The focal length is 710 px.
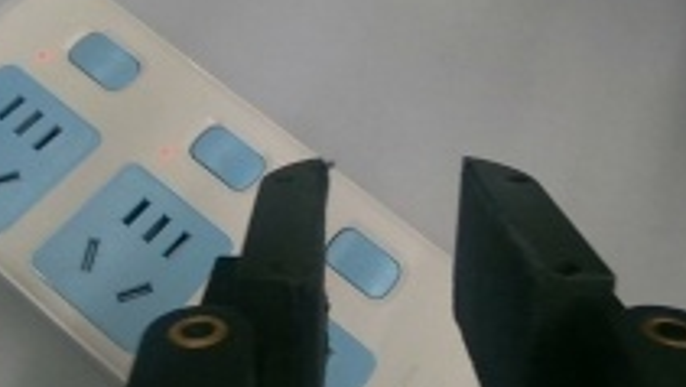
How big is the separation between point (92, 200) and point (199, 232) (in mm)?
27

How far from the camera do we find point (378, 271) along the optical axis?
0.559 feet

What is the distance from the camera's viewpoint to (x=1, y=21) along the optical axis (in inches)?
7.23

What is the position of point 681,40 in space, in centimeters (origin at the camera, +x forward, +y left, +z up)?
(25.1, -12.0, 5.5)

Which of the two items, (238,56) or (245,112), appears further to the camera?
(238,56)

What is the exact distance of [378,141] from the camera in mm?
218

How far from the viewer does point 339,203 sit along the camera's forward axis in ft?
0.58

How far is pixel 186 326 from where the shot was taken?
0.07 meters

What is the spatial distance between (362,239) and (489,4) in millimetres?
115

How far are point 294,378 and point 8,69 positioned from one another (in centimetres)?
13.8

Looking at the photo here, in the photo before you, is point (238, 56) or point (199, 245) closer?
point (199, 245)

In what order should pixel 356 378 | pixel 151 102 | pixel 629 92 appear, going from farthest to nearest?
pixel 629 92, pixel 151 102, pixel 356 378

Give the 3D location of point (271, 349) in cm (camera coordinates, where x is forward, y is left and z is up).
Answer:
(7.7, 0.8, -1.7)

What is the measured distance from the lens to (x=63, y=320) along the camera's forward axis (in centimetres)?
15.6

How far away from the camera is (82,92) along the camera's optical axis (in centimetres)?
17.9

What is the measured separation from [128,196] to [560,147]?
135 millimetres

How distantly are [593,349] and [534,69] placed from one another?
174mm

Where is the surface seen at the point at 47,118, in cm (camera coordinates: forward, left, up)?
(17.4, 7.4, 1.9)

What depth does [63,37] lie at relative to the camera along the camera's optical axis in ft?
0.60

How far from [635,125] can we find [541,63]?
0.121 feet

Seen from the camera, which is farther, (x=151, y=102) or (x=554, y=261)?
(x=151, y=102)

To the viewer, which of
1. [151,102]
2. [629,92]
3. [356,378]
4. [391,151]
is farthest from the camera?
[629,92]

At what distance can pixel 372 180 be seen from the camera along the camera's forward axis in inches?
8.36
